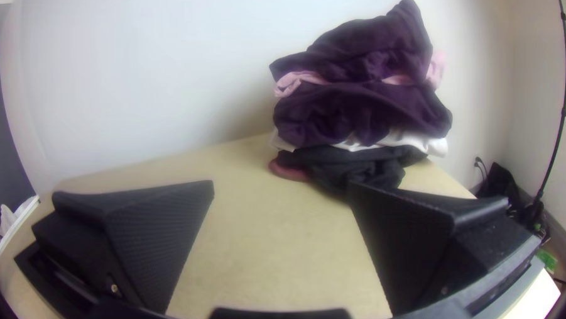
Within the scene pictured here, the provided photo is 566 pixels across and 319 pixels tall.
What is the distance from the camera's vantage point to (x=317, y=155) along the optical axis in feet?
1.06

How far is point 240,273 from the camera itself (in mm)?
216

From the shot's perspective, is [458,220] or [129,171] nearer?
[458,220]

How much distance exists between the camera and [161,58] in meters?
0.54

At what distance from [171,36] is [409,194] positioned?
0.70 metres

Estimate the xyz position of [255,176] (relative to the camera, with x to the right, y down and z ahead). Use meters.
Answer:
(-0.050, 0.031, 0.394)

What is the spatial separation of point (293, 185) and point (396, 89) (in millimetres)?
216

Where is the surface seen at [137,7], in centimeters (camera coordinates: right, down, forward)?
(-47.2, -46.6, 44.1)

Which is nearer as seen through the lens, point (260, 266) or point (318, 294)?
point (318, 294)

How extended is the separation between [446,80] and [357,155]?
65.8cm

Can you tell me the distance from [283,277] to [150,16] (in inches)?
29.38

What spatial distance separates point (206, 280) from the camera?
0.21 m

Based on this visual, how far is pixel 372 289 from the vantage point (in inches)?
6.55

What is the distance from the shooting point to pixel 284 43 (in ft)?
1.87

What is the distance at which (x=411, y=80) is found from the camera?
0.857 ft

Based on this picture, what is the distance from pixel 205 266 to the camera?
8.99 inches

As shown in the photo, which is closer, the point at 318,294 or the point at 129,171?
the point at 318,294

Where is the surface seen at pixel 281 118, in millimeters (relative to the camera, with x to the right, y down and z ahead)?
(-3, -62, 324)

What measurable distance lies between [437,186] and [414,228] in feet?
0.88

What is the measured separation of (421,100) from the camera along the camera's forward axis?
0.852ft

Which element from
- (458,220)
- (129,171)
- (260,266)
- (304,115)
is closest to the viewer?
(458,220)

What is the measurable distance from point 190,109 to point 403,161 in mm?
612

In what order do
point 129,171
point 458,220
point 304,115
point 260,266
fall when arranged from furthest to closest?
point 129,171, point 304,115, point 260,266, point 458,220
